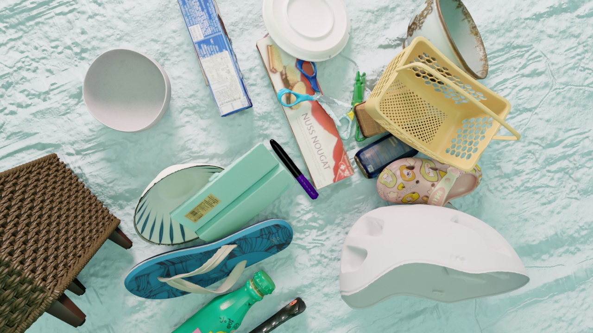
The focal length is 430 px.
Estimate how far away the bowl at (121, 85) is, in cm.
69.9
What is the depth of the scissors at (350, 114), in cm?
75.4
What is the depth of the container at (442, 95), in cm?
62.0
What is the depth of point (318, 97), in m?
0.70
